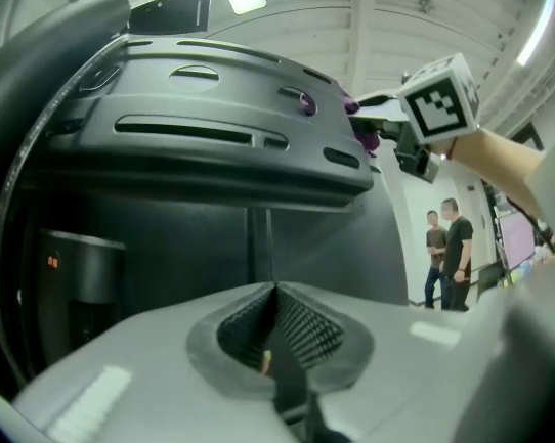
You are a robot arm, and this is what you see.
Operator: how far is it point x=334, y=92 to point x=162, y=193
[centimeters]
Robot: 14.8cm
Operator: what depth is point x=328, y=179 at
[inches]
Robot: 3.1in
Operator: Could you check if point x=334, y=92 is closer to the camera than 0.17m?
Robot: yes
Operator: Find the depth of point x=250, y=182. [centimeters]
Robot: 7.0cm
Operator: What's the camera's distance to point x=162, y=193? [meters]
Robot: 0.061m
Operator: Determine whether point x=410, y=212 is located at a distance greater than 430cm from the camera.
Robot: no
